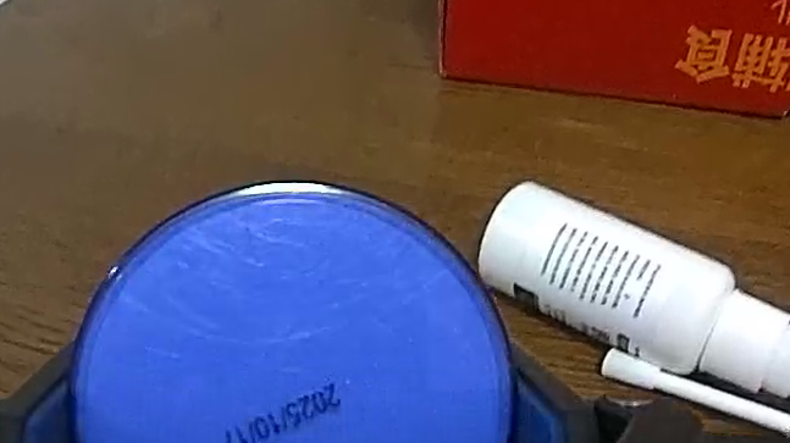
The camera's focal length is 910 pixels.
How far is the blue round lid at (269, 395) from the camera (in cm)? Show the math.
Real span ≈ 6.2 cm
Edges: (71, 395), (512, 395)
Apparent span = 512 - 71 = 441 px
Depth = focal length × real span / apparent span = 910 × 6.2 / 441 = 12.8 cm
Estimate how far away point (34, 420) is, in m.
0.111
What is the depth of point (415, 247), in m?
0.125
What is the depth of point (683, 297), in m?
0.190
